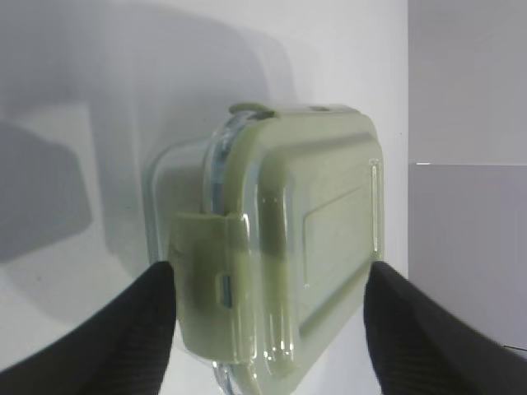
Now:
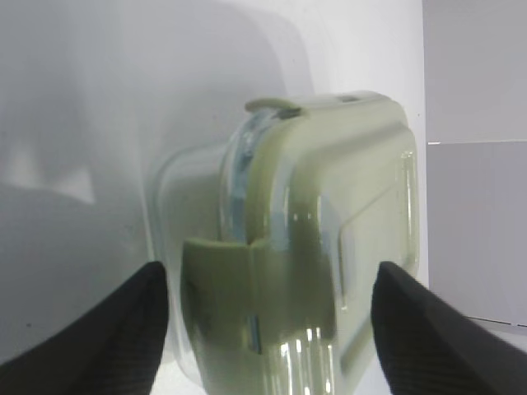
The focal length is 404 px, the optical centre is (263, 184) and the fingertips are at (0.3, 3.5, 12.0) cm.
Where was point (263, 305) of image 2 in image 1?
[232, 265]
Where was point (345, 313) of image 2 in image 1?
[306, 290]
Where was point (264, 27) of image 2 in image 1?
[253, 44]
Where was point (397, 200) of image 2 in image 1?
[363, 201]
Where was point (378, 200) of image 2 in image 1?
[342, 196]
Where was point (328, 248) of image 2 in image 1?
[292, 229]
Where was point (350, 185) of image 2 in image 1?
[315, 180]
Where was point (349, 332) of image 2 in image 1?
[309, 306]
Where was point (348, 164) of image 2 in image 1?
[313, 162]
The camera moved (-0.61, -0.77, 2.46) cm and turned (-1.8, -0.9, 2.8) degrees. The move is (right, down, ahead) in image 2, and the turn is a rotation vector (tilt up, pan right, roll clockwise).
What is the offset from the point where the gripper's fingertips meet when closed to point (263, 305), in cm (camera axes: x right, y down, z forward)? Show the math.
Match in image 1: (232, 265)
Lens distortion: small
Without the rotation = (232, 265) rotated by (1.8, 0.9, -2.8) degrees = (242, 253)
Disparity in y = 253 - 305 = -52 px
Pixels from centre = 253 - 184 = 69 px
Depth = (focal length · move down - pixels from centre · move ahead) / disparity = (404 · (-0.77) - 69 · 2.46) / (-52) = (-311.08 - 169.74) / (-52) = -480.82 / (-52) = 9.2 cm
Right of the camera = (x - centre x) · depth / focal length = (263 - 263) · 9.2 / 404 = 0.0 cm
Down from the camera = (y - centre y) · depth / focal length = (305 - 184) · 9.2 / 404 = 2.8 cm
Offset = (right, down, depth) - fingertips = (0.0, 2.8, 9.2) - (0.3, 3.5, 12.0) = (-0.3, -0.7, -2.8) cm
Would closing now pinch that exact spot? maybe
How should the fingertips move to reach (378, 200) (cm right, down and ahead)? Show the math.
Match in image 1: (342, 196)
Lens distortion: small
Without the rotation = (342, 196) rotated by (1.8, 0.9, -2.8) degrees = (349, 179)
Disparity in x = 349 - 378 = -29 px
Pixels from centre = 349 - 263 = 86 px
Depth = (focal length · move right - pixels from centre · move ahead) / disparity = (404 · (-0.61) - 86 · 2.46) / (-29) = (-246.44 - 211.56) / (-29) = -458 / (-29) = 15.8 cm
Right of the camera = (x - centre x) · depth / focal length = (378 - 263) · 15.8 / 404 = 4.5 cm
Down from the camera = (y - centre y) · depth / focal length = (200 - 184) · 15.8 / 404 = 0.6 cm
Offset = (right, down, depth) - fingertips = (4.5, 0.6, 15.8) - (0.3, 3.5, 12.0) = (4.2, -2.9, 3.8) cm
Would closing now pinch that exact spot? no
